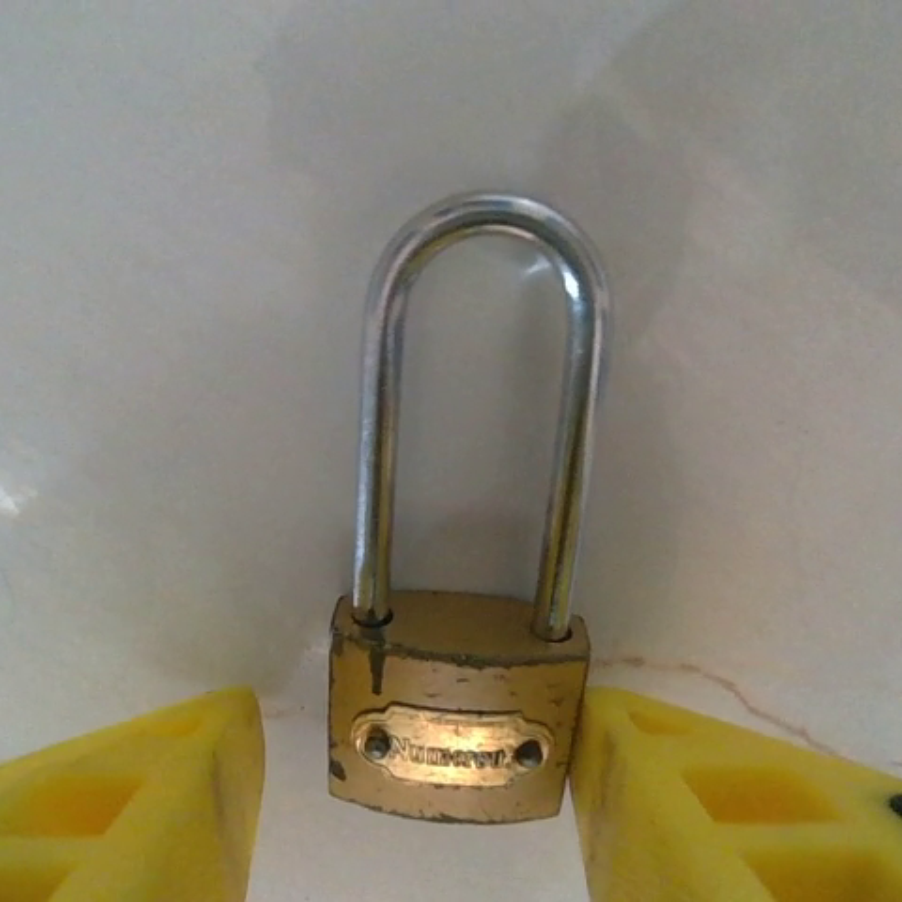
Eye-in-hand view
> What is the true length of the brass padlock at [453, 703], not its size in pixels?
2.8 in
> Give your best guess for how wide the brass padlock at [453, 703] is.
1.0 in
